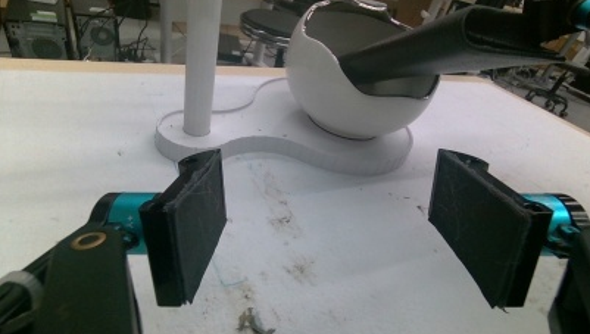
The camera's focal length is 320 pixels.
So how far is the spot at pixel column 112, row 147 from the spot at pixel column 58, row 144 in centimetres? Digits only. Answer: 3.3
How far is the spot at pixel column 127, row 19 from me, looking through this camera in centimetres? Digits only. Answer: 225.4
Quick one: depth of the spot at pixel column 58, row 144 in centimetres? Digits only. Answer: 22.0
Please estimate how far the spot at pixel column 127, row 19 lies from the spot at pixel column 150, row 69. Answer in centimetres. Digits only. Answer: 236.3
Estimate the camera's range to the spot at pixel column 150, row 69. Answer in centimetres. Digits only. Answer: 34.1
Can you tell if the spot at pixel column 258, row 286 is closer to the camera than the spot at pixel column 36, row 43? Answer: Yes
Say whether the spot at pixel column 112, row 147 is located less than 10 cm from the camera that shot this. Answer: No
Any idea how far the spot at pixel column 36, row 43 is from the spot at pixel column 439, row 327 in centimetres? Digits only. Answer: 142.3
